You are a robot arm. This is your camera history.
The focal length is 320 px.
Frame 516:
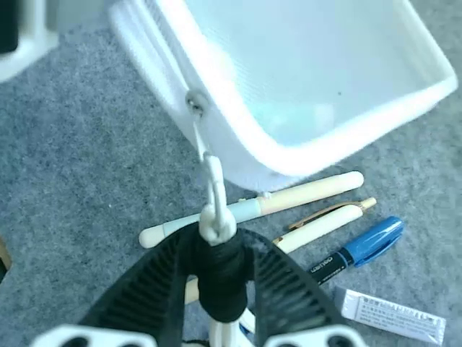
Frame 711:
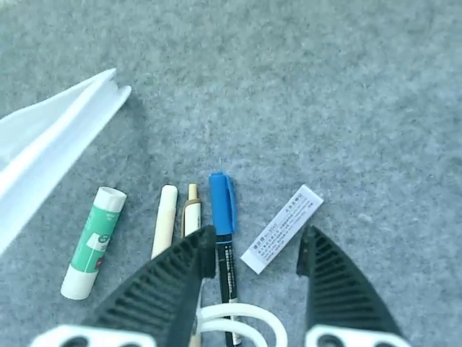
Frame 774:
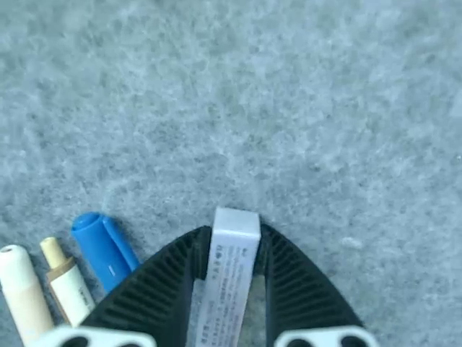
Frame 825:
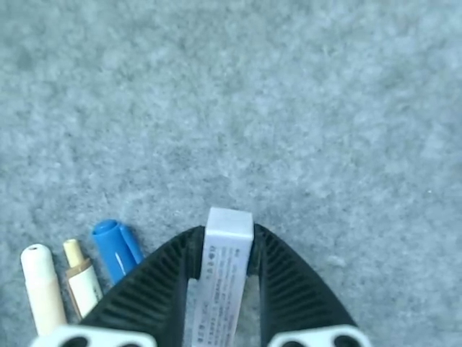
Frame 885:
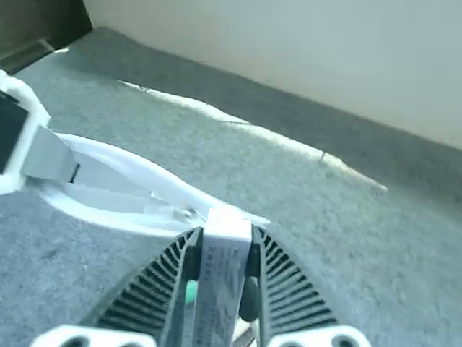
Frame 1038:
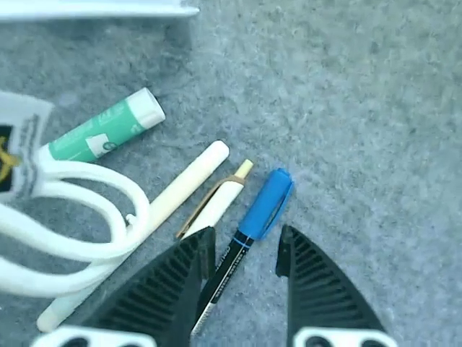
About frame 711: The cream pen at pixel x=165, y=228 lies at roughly 220 millimeters from the camera.
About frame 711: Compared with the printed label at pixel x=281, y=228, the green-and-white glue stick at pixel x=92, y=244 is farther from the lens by 35 millimeters.
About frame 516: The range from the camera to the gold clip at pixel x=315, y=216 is 202 millimeters.
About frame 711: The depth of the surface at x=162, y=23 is 244 millimeters.
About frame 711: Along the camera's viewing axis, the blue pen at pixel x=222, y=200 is 209 millimeters out.
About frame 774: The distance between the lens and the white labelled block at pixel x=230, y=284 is 108 millimeters.
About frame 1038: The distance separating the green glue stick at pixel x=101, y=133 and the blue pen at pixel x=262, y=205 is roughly 92 millimeters.
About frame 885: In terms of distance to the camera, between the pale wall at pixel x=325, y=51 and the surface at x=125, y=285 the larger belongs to the pale wall at pixel x=325, y=51.
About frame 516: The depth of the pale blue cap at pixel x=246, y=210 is 194 millimeters.
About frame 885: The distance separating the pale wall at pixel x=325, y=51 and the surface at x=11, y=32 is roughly 573 millimeters.
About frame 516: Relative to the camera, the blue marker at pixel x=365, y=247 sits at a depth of 194 millimeters.
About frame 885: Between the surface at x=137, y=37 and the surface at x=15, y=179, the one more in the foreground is the surface at x=15, y=179.
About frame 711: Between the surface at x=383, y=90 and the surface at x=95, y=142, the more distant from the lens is the surface at x=95, y=142.
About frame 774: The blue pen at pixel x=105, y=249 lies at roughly 114 millimeters from the camera.
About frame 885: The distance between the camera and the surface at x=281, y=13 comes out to 448 millimeters.
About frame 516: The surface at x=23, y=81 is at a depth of 209 millimeters.
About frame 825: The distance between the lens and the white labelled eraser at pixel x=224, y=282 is 115 millimeters.
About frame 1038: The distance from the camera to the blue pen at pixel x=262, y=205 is 172 millimeters.
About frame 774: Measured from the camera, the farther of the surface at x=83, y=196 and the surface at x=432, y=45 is the surface at x=83, y=196.
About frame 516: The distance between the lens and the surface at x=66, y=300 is 180 millimeters.
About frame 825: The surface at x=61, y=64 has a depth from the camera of 121 millimeters.
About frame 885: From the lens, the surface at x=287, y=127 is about 478 millimeters away.
